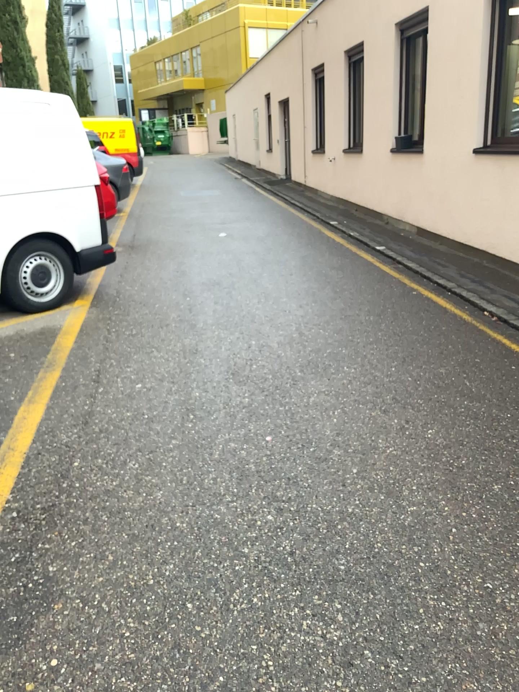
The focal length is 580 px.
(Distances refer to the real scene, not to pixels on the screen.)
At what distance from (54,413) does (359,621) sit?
7.08 feet

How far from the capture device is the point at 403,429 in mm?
3117

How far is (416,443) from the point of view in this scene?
2.98 metres

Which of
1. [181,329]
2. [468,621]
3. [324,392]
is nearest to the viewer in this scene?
[468,621]

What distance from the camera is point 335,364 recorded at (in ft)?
13.1

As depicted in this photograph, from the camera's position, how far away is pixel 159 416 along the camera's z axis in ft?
10.8

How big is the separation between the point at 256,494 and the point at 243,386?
1158mm

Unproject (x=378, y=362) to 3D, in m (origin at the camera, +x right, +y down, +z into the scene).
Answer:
(0.83, 0.17, 4.03)

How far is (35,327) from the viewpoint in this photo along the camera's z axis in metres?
4.77

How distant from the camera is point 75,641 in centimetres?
184

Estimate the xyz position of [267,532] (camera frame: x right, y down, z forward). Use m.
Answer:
(0.04, 0.78, 2.32)

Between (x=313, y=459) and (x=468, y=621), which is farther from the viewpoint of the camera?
(x=313, y=459)

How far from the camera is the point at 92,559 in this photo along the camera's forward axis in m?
2.18

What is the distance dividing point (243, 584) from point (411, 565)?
619mm

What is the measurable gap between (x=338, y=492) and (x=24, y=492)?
4.59 ft

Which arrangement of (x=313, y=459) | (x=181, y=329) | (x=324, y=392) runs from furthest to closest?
(x=181, y=329), (x=324, y=392), (x=313, y=459)

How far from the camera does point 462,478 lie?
2.67 meters

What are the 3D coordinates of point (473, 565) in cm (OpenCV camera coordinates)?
(79, 83, 212)

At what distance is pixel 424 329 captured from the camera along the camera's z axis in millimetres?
4699

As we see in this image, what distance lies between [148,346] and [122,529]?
2178mm

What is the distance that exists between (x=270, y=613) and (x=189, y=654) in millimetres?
296

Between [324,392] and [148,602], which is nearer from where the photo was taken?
[148,602]
